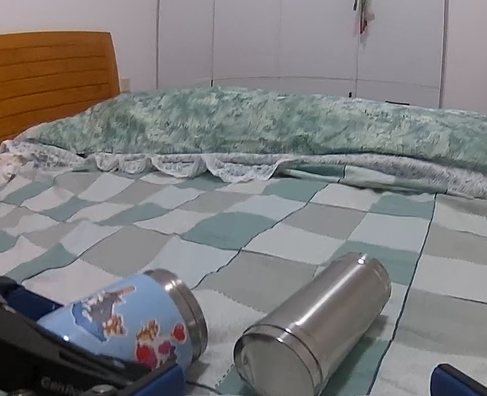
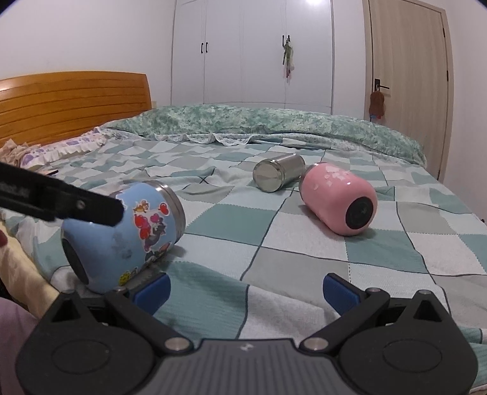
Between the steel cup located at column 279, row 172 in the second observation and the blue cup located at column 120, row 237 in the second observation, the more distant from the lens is the steel cup.
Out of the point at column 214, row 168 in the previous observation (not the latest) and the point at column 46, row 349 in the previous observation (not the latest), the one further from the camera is the point at column 214, row 168 in the previous observation (not the latest).
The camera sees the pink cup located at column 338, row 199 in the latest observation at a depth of 0.27 metres.
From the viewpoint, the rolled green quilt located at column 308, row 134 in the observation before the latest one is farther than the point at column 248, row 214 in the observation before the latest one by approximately 0.23 metres.
